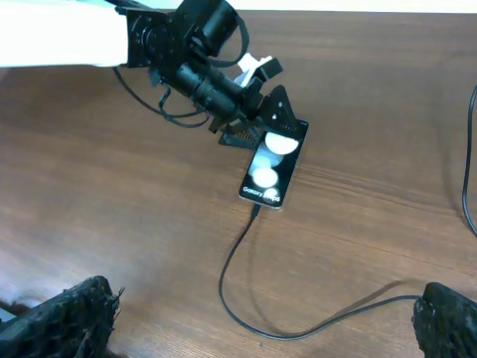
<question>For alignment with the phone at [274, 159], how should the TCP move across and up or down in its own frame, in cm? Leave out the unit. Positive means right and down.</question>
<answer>+0.7, +12.3</answer>
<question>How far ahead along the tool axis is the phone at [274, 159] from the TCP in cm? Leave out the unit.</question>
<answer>42.8</answer>
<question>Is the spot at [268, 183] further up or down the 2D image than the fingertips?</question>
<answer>up</answer>
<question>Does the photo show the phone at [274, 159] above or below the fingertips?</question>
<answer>above</answer>
